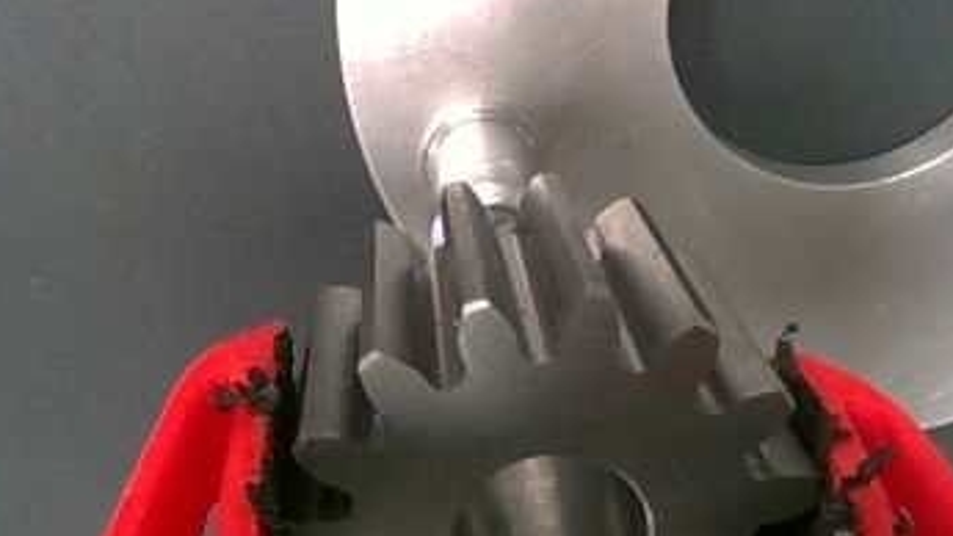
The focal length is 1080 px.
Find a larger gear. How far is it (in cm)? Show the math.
Position in the image: (551, 437)
Edges: (299, 462), (807, 462)
Apparent size = 807 - 299 = 508 px
Physical size ≈ 3.8 cm
Depth = focal length × physical size / apparent size = 1080 × 3.8 / 508 = 8.1 cm
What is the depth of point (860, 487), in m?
0.076
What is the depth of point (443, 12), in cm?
15.1
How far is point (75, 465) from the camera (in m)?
0.182
